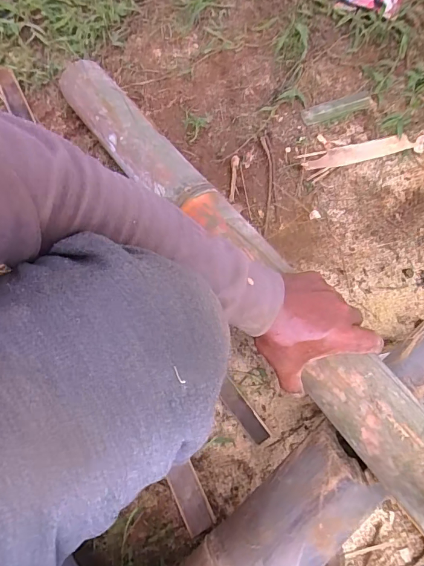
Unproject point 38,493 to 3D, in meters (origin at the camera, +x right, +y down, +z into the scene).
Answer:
(-0.090, 0.108, 0.198)

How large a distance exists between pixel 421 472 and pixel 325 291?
0.178m

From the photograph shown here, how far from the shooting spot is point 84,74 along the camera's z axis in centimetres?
64.8

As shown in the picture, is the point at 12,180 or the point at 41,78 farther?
the point at 41,78

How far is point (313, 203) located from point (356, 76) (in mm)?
316

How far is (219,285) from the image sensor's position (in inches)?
12.62

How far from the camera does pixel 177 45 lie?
786 millimetres

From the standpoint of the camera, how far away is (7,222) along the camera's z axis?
0.219 meters

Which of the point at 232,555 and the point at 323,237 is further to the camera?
the point at 323,237

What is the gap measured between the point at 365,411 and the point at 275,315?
0.408 ft

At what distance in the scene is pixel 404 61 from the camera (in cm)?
78.4

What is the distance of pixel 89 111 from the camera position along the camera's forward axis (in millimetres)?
624

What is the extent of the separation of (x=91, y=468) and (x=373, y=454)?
0.277 meters

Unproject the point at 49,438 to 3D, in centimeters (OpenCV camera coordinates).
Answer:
(-7.7, 7.4, 18.3)

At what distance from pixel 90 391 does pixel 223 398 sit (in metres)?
0.397

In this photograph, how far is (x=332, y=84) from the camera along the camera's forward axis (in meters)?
0.767

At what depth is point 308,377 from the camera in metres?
0.398

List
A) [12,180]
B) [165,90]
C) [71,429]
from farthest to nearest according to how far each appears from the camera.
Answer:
[165,90]
[12,180]
[71,429]

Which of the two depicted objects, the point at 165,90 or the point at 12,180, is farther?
the point at 165,90

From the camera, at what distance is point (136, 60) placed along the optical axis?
0.771 metres

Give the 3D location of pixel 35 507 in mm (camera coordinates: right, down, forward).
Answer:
(-95, 120, 205)

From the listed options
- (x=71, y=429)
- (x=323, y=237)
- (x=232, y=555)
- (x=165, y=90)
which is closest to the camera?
(x=71, y=429)

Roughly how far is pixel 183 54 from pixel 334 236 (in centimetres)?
48.5
